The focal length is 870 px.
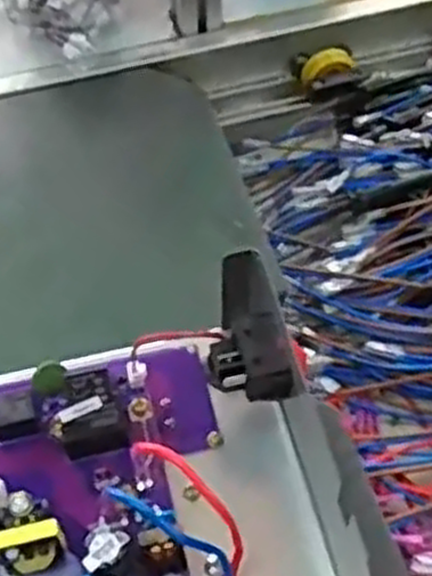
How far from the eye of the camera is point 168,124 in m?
0.698

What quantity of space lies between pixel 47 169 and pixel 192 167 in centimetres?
11.8

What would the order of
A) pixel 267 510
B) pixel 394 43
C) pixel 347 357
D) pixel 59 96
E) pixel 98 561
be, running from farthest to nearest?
pixel 394 43 > pixel 59 96 > pixel 347 357 > pixel 267 510 > pixel 98 561

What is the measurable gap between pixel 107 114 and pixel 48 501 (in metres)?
0.419

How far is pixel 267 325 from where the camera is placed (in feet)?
1.187

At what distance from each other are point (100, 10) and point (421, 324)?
37.8cm

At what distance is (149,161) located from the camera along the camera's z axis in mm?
683

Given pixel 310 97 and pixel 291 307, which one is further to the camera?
pixel 310 97

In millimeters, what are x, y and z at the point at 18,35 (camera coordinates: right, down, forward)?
(-183, -235, 786)

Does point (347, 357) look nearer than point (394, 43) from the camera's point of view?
Yes

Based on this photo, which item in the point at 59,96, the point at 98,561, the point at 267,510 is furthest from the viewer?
the point at 59,96

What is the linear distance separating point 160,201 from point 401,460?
0.253 metres

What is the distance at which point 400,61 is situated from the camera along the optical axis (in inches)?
31.99

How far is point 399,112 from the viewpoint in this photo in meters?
0.757

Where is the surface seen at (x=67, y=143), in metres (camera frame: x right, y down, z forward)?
(-0.121, -0.119, 0.700)

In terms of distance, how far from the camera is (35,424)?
383mm

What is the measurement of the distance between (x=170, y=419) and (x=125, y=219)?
0.284 metres

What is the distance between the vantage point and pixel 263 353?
357 mm

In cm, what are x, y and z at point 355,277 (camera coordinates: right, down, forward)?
(10.4, -0.8, 66.6)

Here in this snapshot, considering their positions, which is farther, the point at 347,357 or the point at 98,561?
the point at 347,357

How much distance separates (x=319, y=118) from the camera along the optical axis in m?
0.773

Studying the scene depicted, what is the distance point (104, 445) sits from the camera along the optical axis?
1.228 feet

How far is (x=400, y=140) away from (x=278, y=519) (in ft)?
1.379
